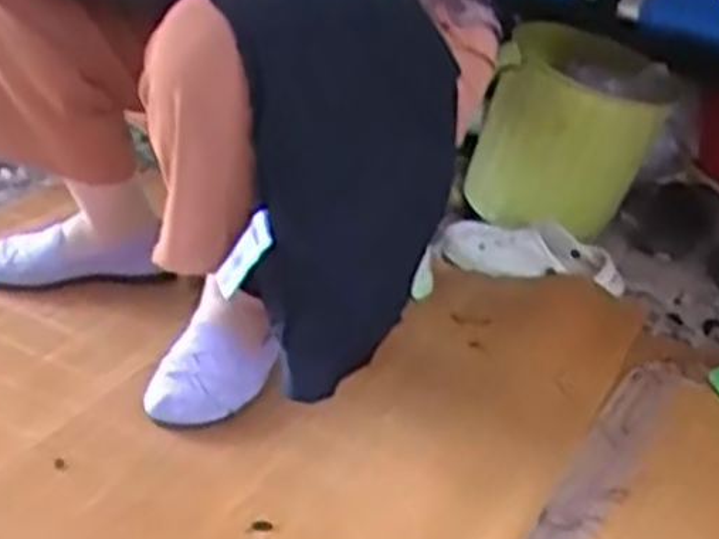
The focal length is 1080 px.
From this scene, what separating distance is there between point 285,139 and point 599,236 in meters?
0.832

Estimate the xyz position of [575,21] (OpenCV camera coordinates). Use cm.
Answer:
(30.5, -35.1, 155.1)

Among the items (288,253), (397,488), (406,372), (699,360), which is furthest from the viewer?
(699,360)

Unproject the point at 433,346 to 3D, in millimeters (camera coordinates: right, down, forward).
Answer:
(86, 91, 1273)

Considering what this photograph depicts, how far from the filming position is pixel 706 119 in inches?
65.89

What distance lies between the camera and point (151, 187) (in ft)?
3.989

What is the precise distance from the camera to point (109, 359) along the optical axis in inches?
46.88

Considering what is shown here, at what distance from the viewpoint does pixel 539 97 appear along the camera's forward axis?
1.508 m

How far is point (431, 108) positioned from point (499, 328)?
1.430ft

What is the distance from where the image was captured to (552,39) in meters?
1.535

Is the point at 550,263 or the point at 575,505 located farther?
the point at 550,263

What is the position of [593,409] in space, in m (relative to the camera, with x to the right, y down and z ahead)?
(0.263, 0.157, 1.229)

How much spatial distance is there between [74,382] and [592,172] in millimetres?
782

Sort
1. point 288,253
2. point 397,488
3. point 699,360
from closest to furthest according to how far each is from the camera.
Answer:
point 288,253, point 397,488, point 699,360

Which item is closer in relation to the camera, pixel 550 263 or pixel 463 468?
pixel 463 468

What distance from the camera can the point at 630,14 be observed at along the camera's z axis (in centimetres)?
131.4

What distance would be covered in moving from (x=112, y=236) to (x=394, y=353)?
0.357m

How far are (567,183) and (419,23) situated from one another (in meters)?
0.584

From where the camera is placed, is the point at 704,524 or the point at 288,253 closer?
the point at 288,253

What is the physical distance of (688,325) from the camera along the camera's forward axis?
1.431 metres

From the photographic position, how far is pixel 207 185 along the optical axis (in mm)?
964

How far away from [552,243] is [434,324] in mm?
229

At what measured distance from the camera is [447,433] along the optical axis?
1127mm
